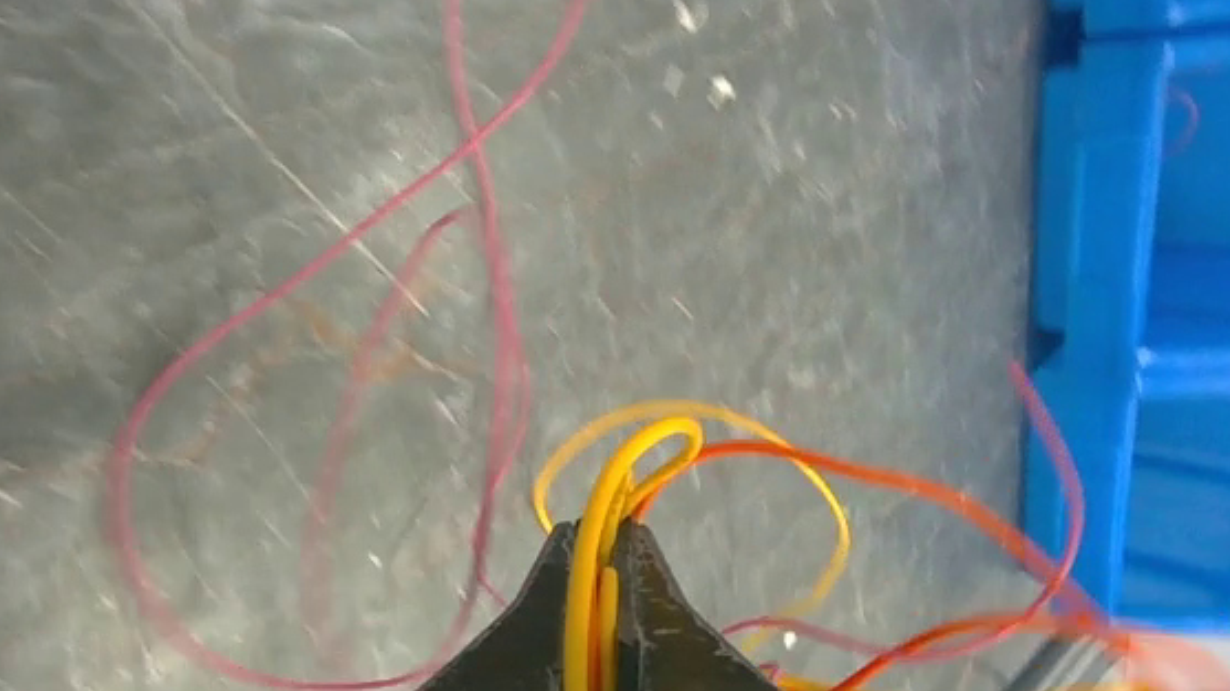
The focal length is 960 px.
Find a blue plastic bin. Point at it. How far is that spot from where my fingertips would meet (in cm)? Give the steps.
Where the fingertips would meet: at (601, 548), depth ≈ 14.9 cm
Blue plastic bin: at (1202, 157), depth ≈ 59.9 cm
Forward = object depth - fingertip depth = 59.9 - 14.9 = 45.0 cm
Right of the fingertips ≈ 37.5 cm
Down from the fingertips ≈ -18.7 cm
Straight-line distance = √(forward² + right² + down²) = √(45.0² + 37.5² + (-18.7)²) = 61.5 cm
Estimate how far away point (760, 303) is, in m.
0.314
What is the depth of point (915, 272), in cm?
39.2
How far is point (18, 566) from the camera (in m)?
0.162
